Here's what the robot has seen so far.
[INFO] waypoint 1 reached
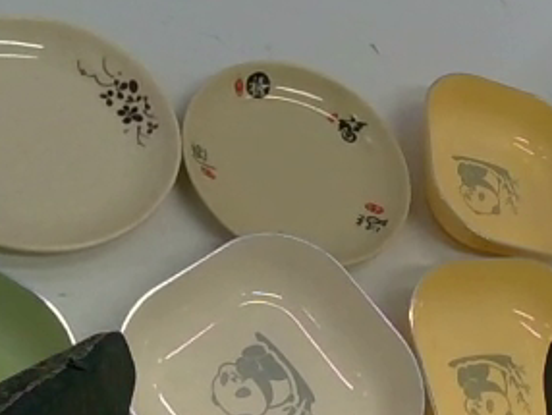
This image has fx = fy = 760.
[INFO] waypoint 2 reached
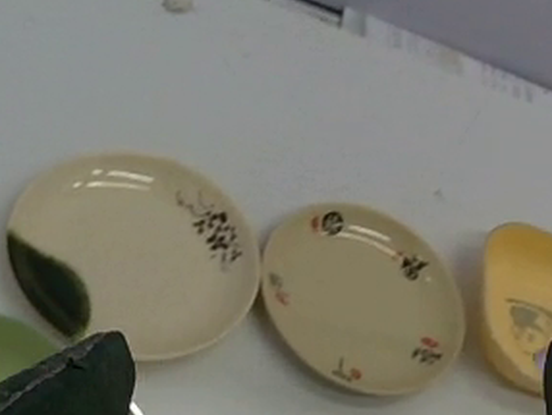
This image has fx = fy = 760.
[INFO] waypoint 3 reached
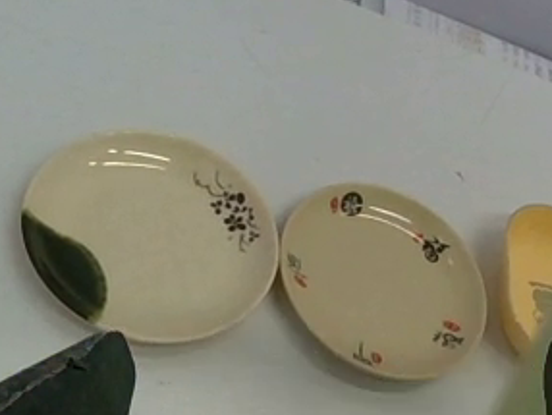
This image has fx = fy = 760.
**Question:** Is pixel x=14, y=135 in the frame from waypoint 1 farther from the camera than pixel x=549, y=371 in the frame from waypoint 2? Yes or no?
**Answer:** yes

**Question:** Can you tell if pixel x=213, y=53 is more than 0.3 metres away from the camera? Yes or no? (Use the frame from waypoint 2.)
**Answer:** yes

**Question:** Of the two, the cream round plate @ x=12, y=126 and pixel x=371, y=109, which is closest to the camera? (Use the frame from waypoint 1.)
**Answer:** the cream round plate @ x=12, y=126

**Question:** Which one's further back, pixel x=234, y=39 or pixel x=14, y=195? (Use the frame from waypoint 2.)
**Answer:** pixel x=234, y=39

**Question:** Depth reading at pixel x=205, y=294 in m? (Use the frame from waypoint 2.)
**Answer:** 0.483 metres

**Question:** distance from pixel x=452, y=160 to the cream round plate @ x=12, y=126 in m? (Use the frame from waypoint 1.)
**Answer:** 0.293 metres

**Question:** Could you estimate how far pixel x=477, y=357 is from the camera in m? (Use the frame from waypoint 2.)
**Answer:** 0.527 metres

